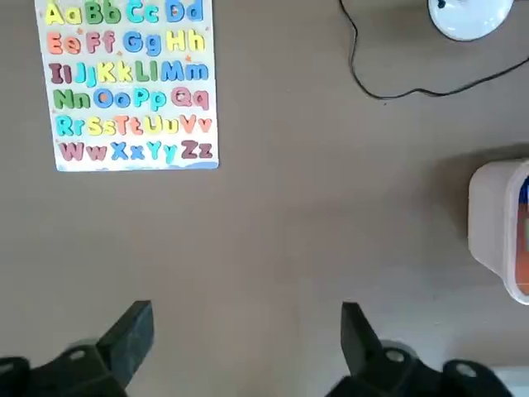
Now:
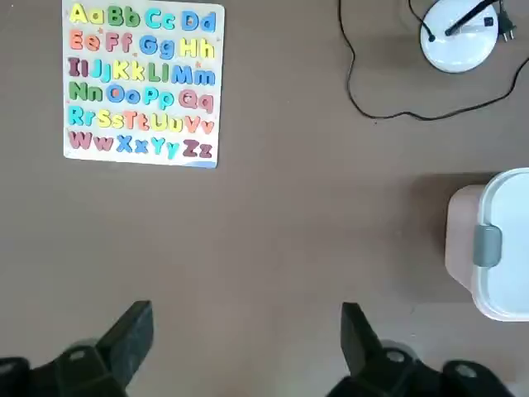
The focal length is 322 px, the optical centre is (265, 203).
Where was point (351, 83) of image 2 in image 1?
[355, 63]
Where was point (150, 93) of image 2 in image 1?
[139, 94]
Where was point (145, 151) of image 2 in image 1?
[142, 157]
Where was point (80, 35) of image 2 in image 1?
[58, 38]
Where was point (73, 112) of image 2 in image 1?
[62, 122]
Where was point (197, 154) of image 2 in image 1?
[197, 155]
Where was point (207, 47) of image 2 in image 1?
[196, 38]
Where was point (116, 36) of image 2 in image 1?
[97, 36]
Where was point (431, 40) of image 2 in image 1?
[440, 6]
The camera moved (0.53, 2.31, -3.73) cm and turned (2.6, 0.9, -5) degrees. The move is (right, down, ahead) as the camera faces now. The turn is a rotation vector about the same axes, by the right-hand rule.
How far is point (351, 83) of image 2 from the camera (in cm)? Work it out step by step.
Same point in image 1: (355, 63)
Lens distortion: small
Without the rotation = (355, 63) rotated by (-2.6, -0.9, 5) degrees = (359, 89)
Disparity in x = 359 − 351 = 8 px, too small to triangulate
Depth ≈ 61.1 cm
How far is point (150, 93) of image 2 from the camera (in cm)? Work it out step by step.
Same point in image 1: (139, 94)
Lens distortion: small
Without the rotation = (139, 94) rotated by (-2.6, -0.9, 5) degrees = (144, 99)
Disparity in x = 144 − 150 = -6 px, too small to triangulate
Depth ≈ 61.1 cm
